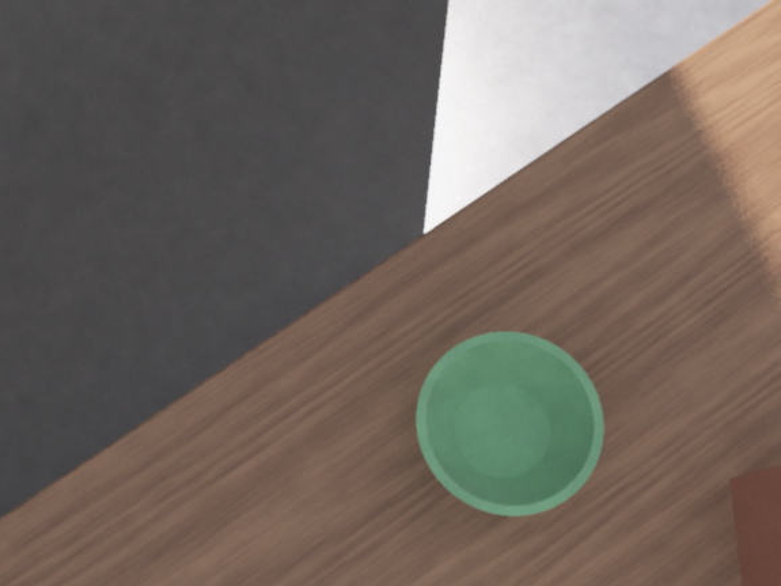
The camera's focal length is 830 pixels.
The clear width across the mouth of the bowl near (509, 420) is 7.3 cm.
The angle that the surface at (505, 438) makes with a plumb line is 90 deg.
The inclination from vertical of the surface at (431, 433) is 26 deg.
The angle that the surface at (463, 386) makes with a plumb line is 41 deg.
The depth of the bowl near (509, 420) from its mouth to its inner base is 2.4 cm.
